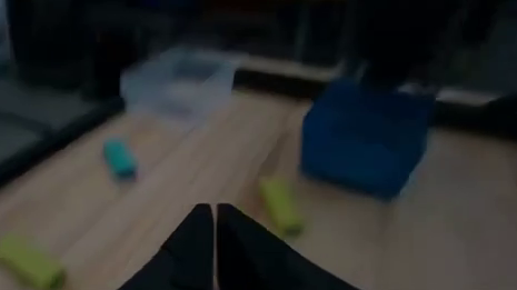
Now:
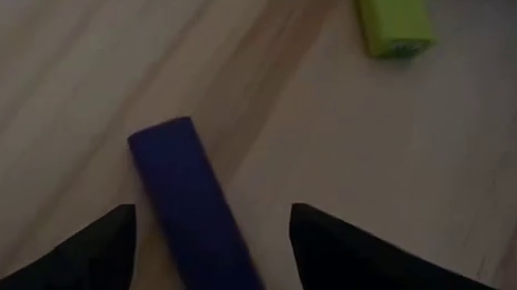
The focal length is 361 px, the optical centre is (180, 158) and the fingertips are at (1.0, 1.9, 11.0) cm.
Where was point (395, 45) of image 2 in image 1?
[285, 227]
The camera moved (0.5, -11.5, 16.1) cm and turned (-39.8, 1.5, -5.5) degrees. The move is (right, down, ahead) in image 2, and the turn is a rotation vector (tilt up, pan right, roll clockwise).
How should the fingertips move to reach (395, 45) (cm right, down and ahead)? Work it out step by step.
Match in image 1: (285, 227)
Lens distortion: small
With the camera's turn undone = (285, 227) rotated by (39.8, -1.5, 5.5) degrees = (291, -30)
Shift in x = 291 − 395 = -104 px
Pixels from centre = 291 − 180 = 111 px
Depth = (focal length × move right − pixels from centre × move ahead) / shift = (361 × 0.5 − 111 × 16.1) / (-104) = (180.5 − 1787.1) / (-104) = -1606.6 / (-104) = 15.4 cm
Right of the camera = (x − centre x) × depth / focal length = (395 − 180) × 15.4 / 361 = 9.2 cm
Down from the camera = (y − centre y) × depth / focal length = (45 − 158) × 15.4 / 361 = -4.8 cm
Offset = (right, down, depth) − fingertips = (9.2, -4.8, 15.4) − (1.0, 1.9, 11.0) = (8.2, -6.7, 4.4) cm
Would closing now pinch that exact spot? no
